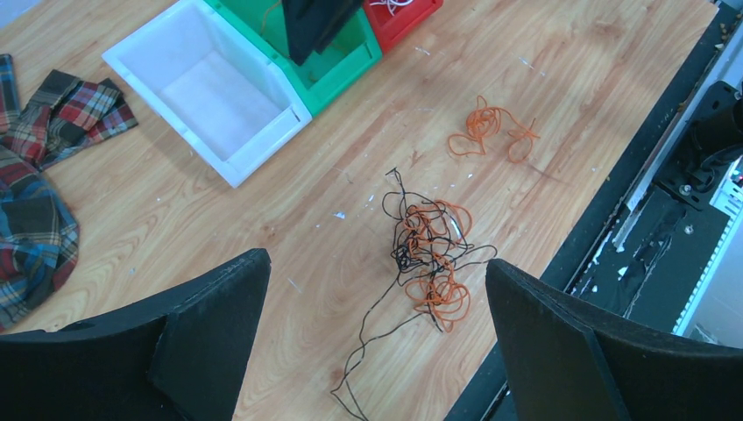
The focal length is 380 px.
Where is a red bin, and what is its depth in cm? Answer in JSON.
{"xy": [393, 26], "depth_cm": 46.4}
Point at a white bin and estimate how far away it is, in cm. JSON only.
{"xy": [205, 78], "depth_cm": 47.0}
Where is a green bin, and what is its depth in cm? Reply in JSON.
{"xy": [359, 52], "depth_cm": 44.9}
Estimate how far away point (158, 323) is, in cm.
7.7
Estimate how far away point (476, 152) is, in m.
0.472
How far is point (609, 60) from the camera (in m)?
0.530
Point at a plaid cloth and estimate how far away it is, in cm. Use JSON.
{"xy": [75, 114], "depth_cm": 43.0}
